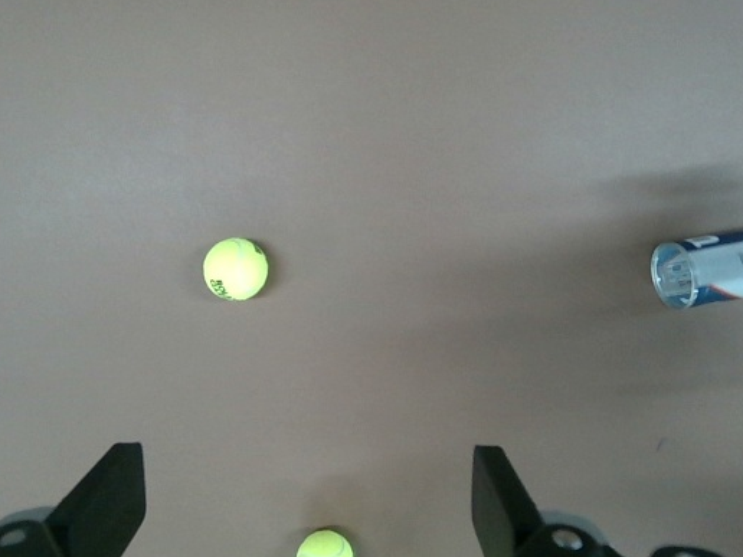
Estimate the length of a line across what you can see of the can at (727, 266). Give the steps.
True size: about 7.4 cm
Edge pixels: (721, 232), (733, 298)
Size in the image = sqrt((733 - 721)^2 + (298 - 232)^2) = 67 px
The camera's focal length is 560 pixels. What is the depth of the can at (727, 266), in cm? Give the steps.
Depth = focal length * true size / size in the image = 560 * 7.4 / 67 = 61.9 cm
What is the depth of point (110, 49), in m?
0.616
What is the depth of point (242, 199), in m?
0.634
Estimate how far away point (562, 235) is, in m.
0.644
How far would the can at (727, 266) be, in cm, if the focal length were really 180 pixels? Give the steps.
Depth = focal length * true size / size in the image = 180 * 7.4 / 67 = 19.9 cm
